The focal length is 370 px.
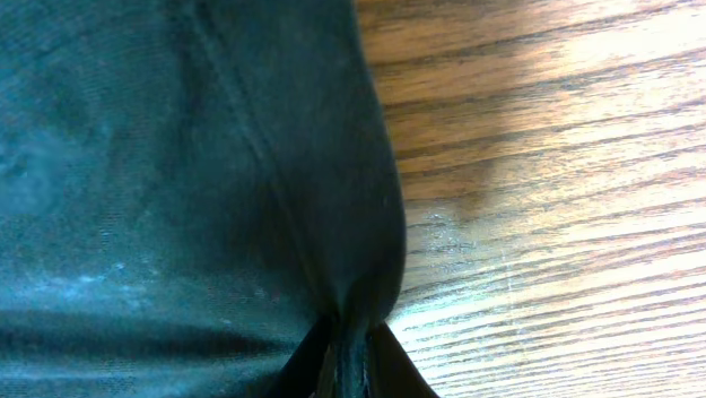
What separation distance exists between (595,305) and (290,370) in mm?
79

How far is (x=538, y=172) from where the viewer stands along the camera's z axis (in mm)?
77

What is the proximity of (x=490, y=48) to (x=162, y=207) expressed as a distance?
7.4 cm

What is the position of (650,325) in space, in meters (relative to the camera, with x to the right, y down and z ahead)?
(0.079, 0.033, 0.097)

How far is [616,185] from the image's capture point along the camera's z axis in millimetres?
78

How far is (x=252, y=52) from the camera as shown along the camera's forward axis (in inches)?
2.62

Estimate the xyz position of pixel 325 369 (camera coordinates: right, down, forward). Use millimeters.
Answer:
(-5, 32, 68)

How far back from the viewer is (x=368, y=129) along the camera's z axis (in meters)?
0.073

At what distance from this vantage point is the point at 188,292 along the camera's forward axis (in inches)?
3.54

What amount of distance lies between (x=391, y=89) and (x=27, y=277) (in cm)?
9.8

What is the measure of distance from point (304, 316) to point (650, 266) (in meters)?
0.085

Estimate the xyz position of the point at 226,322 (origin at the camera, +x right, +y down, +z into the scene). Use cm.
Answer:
(-3.3, 3.2, 9.5)

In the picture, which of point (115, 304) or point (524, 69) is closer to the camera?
point (524, 69)

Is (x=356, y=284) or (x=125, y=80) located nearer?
(x=125, y=80)

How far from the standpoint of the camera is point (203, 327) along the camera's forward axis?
0.314ft

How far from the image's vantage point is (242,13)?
0.209ft

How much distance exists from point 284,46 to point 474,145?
0.042m

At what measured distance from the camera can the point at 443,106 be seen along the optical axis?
71 millimetres

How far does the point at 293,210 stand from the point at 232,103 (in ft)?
0.084

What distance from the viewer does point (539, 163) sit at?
0.250 feet
